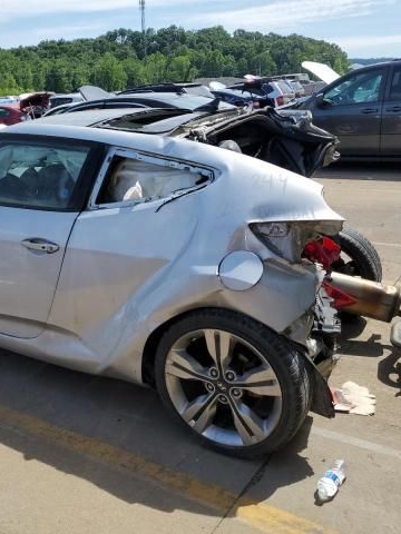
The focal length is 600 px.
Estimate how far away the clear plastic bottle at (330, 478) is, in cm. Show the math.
Edges: (344, 461), (318, 500)
True size ≈ 21.2 cm
Size in pixels = sqrt((344 - 318)^2 + (500 - 461)^2) = 47 px
Distance from the camera = focal length * true size / size in pixels = 600 * 21.2 / 47 = 270.6 cm
